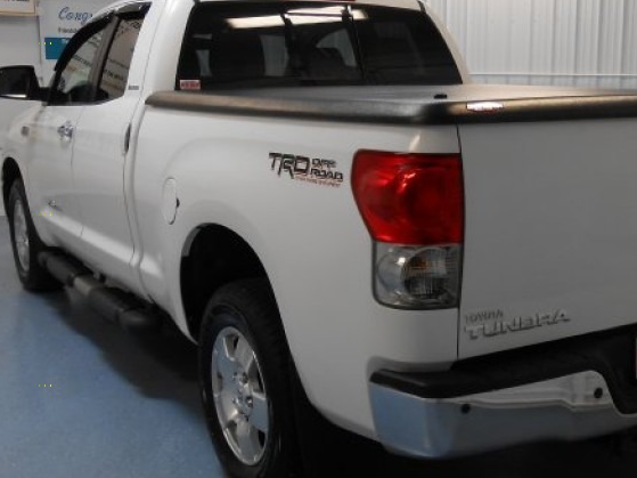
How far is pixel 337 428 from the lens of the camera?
2637 mm

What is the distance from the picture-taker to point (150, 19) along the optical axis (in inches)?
149

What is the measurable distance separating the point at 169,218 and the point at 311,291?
41.1 inches

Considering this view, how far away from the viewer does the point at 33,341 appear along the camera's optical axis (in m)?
4.98

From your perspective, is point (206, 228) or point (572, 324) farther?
point (206, 228)

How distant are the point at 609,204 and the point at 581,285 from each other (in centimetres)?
23

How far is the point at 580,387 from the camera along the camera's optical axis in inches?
82.2

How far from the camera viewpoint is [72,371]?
14.6ft

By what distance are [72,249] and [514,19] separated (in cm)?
548

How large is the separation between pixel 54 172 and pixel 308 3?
5.69 ft

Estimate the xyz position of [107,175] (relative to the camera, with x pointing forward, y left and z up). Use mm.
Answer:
(3855, 930, 283)

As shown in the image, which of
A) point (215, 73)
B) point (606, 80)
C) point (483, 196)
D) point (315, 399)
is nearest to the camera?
point (483, 196)

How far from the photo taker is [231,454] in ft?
10.0

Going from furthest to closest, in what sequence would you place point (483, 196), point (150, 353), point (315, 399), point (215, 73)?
point (150, 353) > point (215, 73) > point (315, 399) > point (483, 196)

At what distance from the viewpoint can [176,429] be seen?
12.1 feet

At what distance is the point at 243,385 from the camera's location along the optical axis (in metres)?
2.92

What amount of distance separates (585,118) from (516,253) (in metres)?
0.40

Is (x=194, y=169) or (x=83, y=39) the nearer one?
(x=194, y=169)

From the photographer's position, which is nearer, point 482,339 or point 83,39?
point 482,339

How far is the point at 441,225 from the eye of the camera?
77.4 inches

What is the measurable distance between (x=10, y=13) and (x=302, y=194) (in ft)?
26.4

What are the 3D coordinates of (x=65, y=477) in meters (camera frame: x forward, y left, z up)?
(3.27, 0.95, -0.90)

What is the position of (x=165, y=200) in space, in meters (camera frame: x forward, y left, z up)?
(3.19, 0.56, 0.14)
